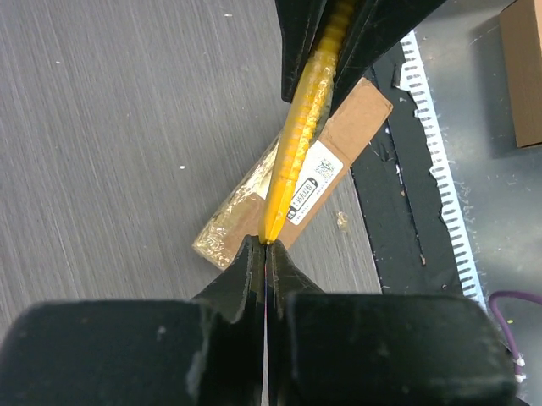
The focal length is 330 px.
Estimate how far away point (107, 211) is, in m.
0.357
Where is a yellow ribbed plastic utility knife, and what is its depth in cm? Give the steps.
Location: (315, 86)
Edges: (288, 114), (316, 124)
Apparent size = sqrt((316 - 288)^2 + (124 - 114)^2) = 30 px
Real size: about 1.0 cm
Depth = focal length * real size / apparent size = 330 * 1.0 / 30 = 11.0 cm
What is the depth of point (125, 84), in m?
0.365
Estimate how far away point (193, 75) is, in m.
0.376
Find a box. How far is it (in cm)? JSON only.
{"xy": [347, 133], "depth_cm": 31.9}
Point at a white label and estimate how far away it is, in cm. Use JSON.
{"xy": [323, 167], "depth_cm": 31.4}
